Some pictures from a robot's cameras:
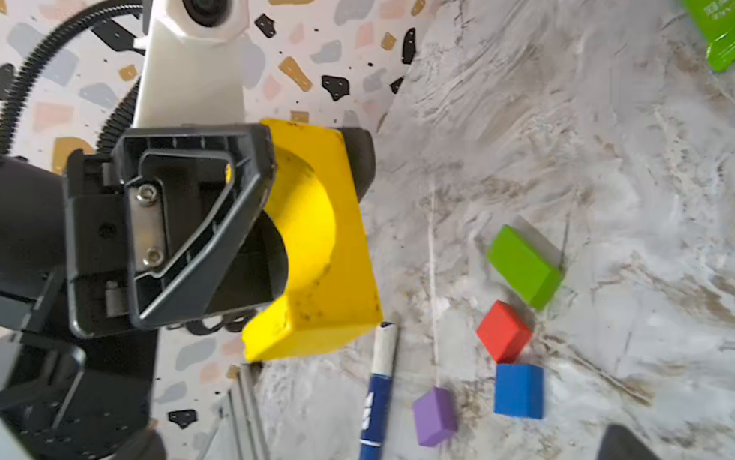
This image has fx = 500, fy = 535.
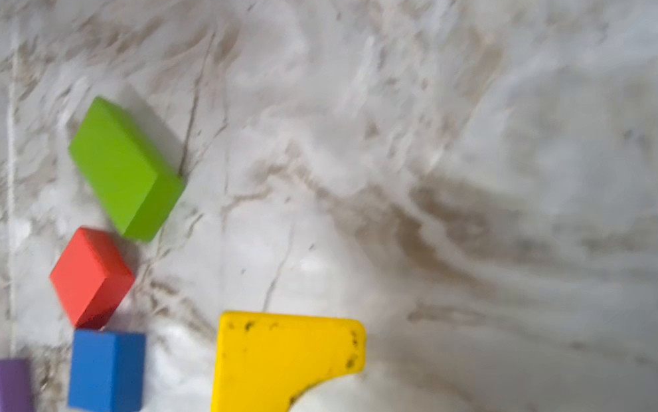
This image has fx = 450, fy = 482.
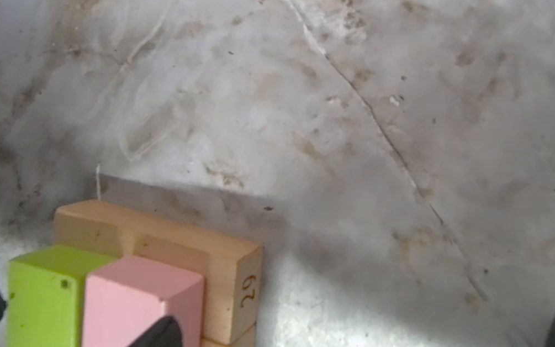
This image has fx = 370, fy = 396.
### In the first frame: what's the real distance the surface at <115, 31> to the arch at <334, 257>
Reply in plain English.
Roughly 55.9 cm.

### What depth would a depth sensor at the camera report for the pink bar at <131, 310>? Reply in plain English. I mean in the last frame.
Estimated at 11.9 cm.

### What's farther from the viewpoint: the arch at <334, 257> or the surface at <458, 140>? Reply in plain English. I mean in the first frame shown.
The farther one is the surface at <458, 140>.

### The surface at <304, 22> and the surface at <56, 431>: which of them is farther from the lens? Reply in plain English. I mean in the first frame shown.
The surface at <304, 22> is further.

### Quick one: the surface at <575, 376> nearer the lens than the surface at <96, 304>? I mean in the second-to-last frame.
yep

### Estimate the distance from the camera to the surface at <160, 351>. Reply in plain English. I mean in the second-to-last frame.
16.7 cm or so.

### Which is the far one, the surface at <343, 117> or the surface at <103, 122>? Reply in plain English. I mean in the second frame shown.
The surface at <103, 122>.

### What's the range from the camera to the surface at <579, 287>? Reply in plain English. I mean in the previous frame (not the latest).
The depth is 11.4 cm.

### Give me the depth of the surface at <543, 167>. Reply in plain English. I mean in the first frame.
Estimated at 39.3 cm.

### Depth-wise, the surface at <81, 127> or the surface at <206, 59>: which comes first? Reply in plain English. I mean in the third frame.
The surface at <206, 59> is in front.

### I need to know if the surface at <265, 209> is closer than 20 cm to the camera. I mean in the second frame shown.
yep

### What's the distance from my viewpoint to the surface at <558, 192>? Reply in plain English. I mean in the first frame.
The surface at <558, 192> sits about 37.4 cm away.

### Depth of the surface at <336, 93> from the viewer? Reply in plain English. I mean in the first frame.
67.9 cm from the camera.

